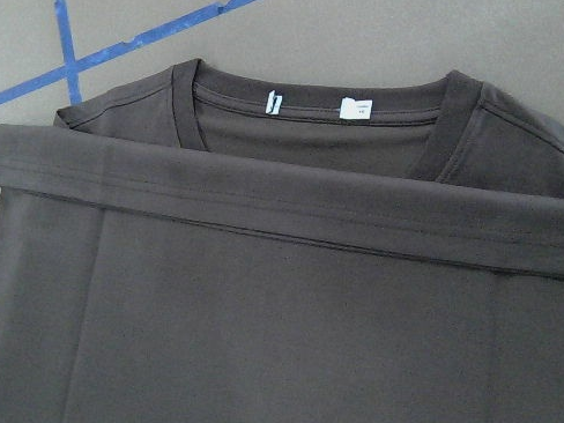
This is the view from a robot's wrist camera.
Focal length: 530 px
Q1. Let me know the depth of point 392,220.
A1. 31.5 centimetres

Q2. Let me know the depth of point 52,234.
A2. 38.8 centimetres

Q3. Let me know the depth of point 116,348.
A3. 35.9 centimetres

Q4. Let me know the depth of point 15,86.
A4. 41.3 centimetres

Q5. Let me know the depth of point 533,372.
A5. 28.3 centimetres

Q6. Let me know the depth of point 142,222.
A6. 36.5 centimetres

